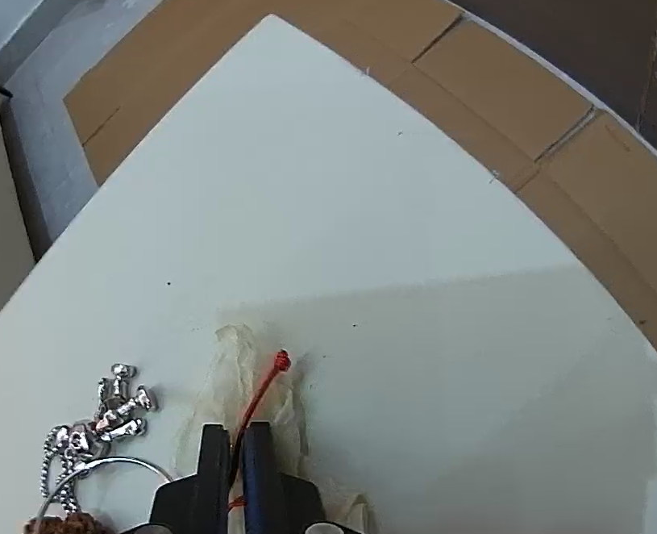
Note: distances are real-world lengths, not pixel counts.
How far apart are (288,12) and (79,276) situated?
831 mm

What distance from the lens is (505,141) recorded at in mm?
612

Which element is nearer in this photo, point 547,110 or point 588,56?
point 588,56

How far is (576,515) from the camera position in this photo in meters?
0.091

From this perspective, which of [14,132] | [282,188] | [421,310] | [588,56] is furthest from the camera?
[14,132]

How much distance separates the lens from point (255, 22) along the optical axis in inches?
34.73

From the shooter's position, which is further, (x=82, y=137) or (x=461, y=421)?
(x=82, y=137)

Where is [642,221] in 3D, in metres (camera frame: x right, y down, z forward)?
(0.382, -0.063, 0.511)

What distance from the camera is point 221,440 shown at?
0.108m

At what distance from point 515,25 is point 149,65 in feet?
2.458

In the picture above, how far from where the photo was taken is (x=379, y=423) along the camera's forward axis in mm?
117

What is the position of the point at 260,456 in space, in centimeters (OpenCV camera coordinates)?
(-1.4, 4.1, 10.1)

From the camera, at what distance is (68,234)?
189 millimetres

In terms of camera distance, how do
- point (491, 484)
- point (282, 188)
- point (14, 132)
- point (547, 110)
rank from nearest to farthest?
point (491, 484)
point (282, 188)
point (547, 110)
point (14, 132)

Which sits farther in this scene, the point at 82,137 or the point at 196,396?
the point at 82,137

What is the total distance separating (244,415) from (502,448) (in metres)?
0.068

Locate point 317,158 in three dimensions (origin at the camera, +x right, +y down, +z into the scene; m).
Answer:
(-0.003, -0.033, 0.148)

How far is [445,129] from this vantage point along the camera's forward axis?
2.139 ft

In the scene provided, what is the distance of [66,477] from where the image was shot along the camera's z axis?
5.87 inches

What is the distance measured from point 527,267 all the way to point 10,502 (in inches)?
8.17

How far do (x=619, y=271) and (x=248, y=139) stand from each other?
506 millimetres

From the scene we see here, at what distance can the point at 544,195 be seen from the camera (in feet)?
1.872

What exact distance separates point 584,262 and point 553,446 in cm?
49.9
